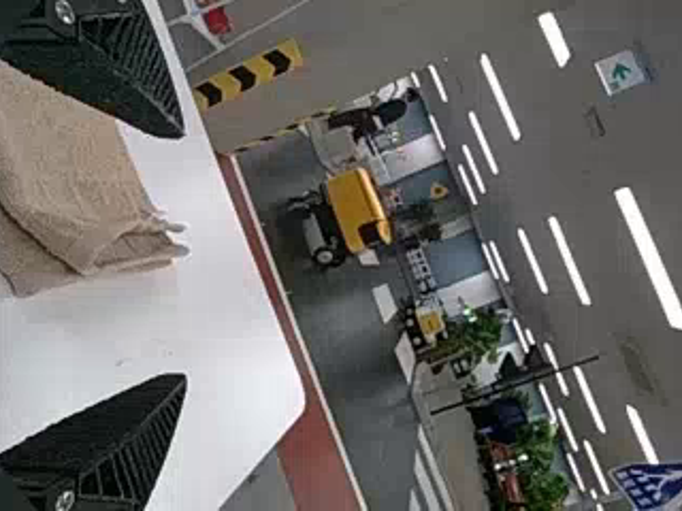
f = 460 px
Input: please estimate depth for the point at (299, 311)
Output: It's roughly 347 cm from the lens.
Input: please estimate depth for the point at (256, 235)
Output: It's roughly 324 cm from the lens.
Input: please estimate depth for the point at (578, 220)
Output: It's roughly 521 cm from the lens.
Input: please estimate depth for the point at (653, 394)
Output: It's roughly 493 cm from the lens.
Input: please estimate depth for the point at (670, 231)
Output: It's roughly 329 cm from the lens.
